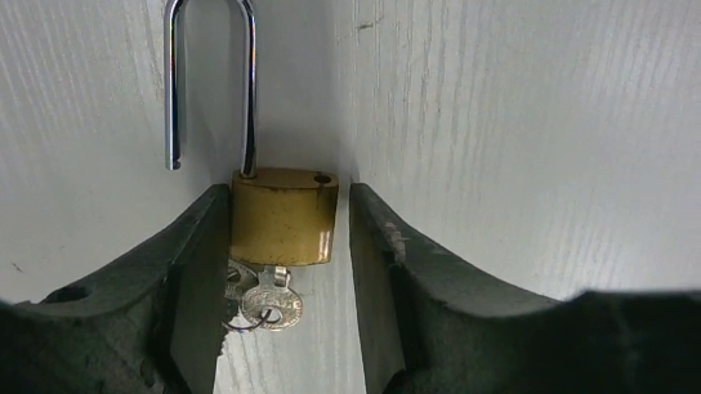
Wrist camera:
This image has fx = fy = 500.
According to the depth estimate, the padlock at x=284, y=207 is 13.6cm from the camera.
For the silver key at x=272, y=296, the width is 1.7cm.
